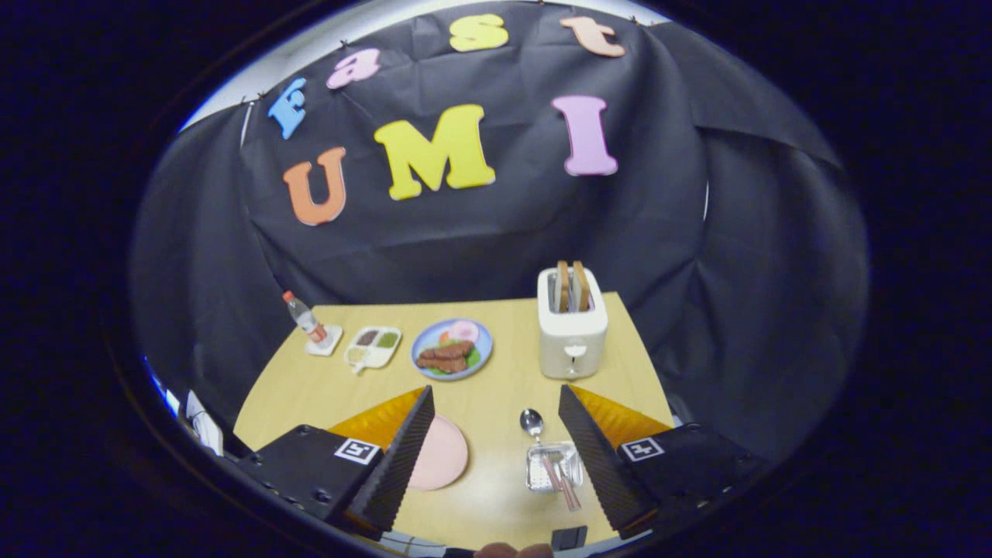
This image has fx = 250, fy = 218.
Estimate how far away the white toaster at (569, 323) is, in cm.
41.9
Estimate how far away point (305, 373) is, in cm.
49.8
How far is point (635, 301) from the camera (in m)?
0.840
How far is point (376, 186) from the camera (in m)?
0.666
